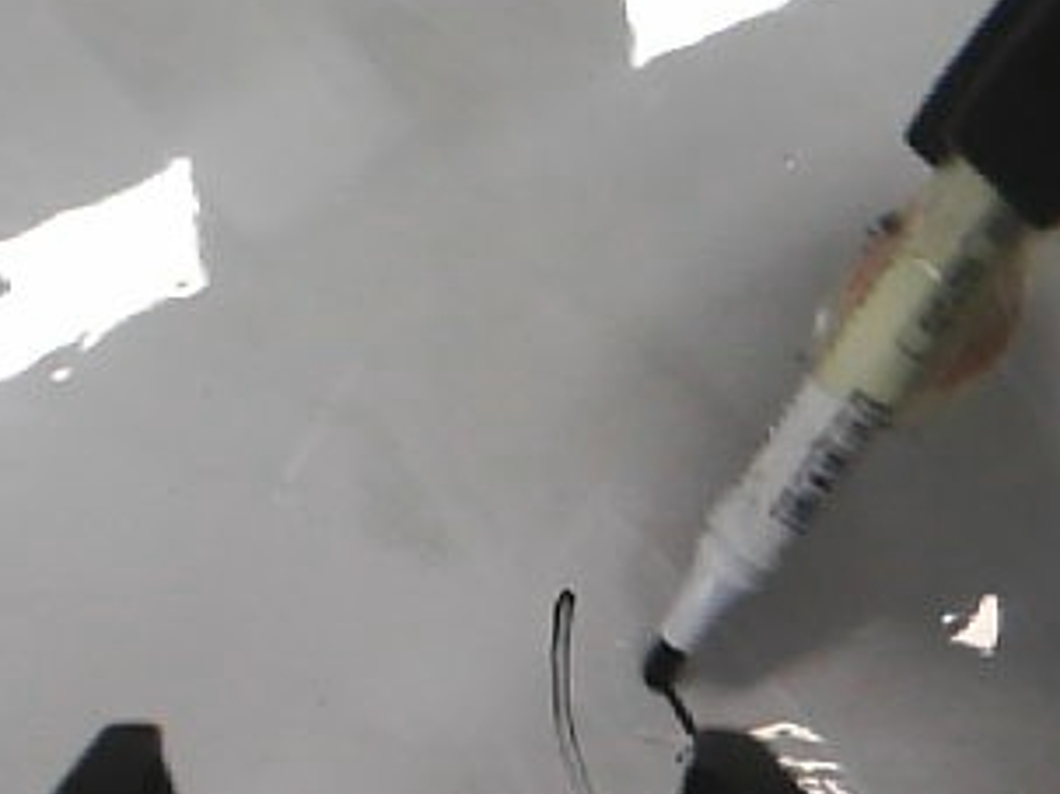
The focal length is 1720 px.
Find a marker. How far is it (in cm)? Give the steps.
Location: (960, 236)
Endpoints: (645, 662), (998, 192)
Apparent size = √((998 - 645)² + (662 - 192)²) = 588 px
True size ≈ 9.2 cm
Distance = focal length × true size / apparent size = 1720 × 9.2 / 588 = 26.9 cm
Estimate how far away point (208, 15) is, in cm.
32.2
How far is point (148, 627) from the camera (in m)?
0.252
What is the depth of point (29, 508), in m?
0.255
